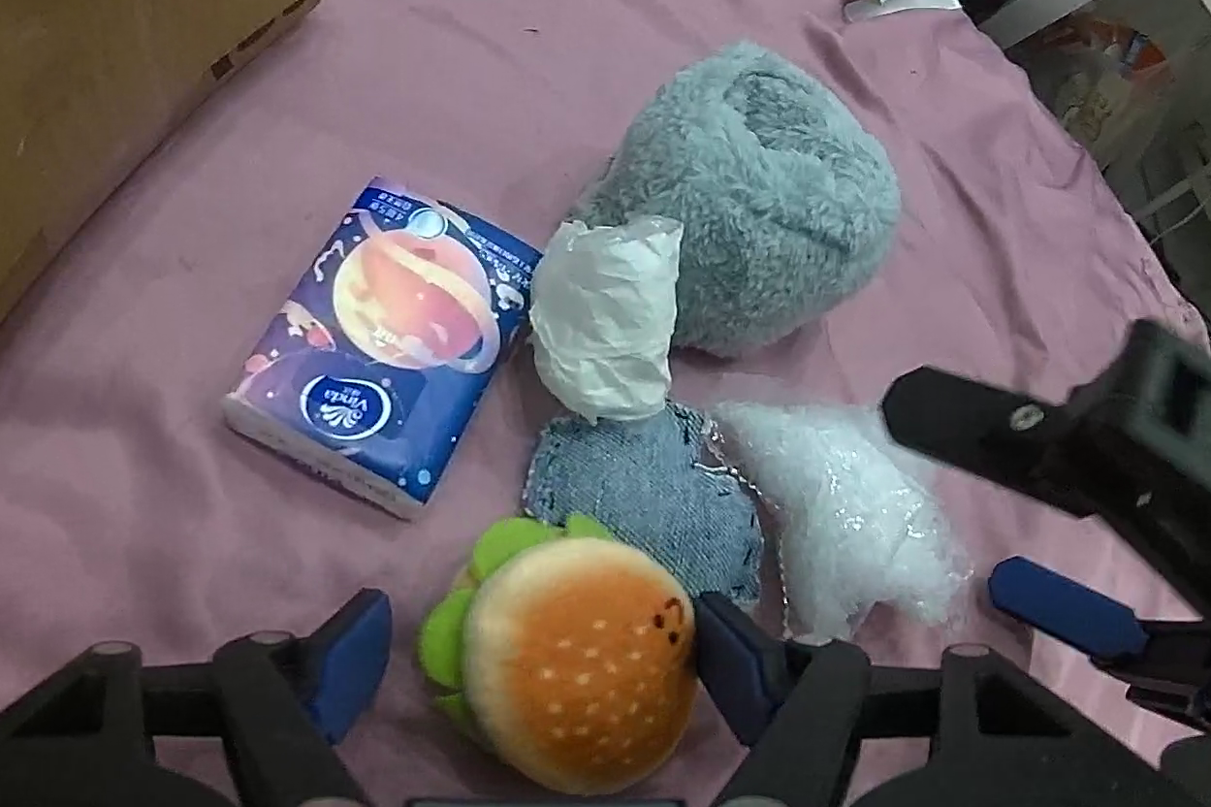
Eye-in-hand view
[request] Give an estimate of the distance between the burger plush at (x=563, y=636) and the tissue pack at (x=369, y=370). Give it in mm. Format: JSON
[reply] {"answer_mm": 70}
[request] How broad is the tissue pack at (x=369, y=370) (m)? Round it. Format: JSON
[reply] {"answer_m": 0.05}
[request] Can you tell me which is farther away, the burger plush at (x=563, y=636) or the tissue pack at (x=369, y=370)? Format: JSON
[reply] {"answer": "tissue pack"}
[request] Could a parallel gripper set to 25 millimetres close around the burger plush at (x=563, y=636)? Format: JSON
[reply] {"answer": false}
